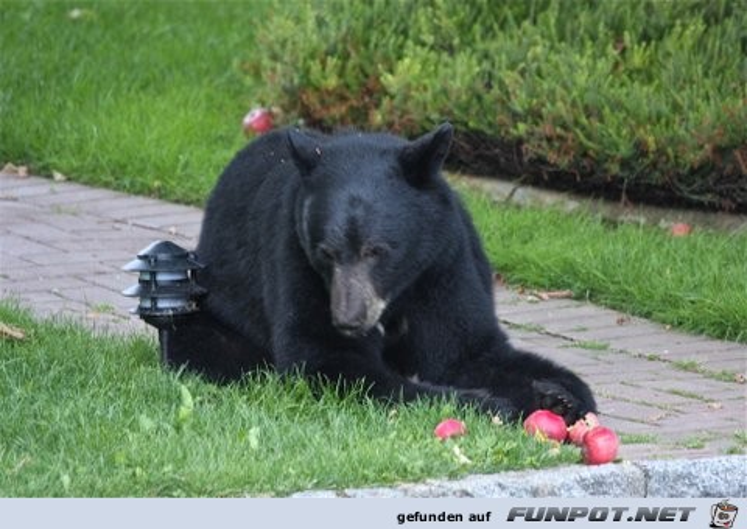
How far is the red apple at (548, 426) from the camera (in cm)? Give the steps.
Opposite edges: (524, 420), (567, 433)
Actual size ≈ 14.5 cm
Size in pixels = √((567 - 524)² + (433 - 420)²) = 45 px
Focal length ≈ 3570 px
Distance from the camera = focal length · actual size / size in pixels = 3570 · 14.5 / 45 = 1150.3 cm
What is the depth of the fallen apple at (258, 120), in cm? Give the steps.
Opposite edges: (242, 121), (274, 121)
Actual size ≈ 18.8 cm
Size in pixels = 274 - 242 = 32 px
Distance from the camera = focal length · actual size / size in pixels = 3570 · 18.8 / 32 = 2097.4 cm
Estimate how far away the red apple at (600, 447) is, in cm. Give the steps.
Opposite edges: (600, 425), (600, 464)
Actual size ≈ 11.7 cm
Size in pixels = 464 - 425 = 39 px
Distance from the camera = focal length · actual size / size in pixels = 3570 · 11.7 / 39 = 1071.0 cm
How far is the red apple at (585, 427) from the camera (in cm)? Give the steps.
Opposite edges: (595, 414), (569, 442)
Actual size ≈ 12.3 cm
Size in pixels = √((595 - 569)² + (442 - 414)²) = 38 px
Distance from the camera = focal length · actual size / size in pixels = 3570 · 12.3 / 38 = 1155.6 cm
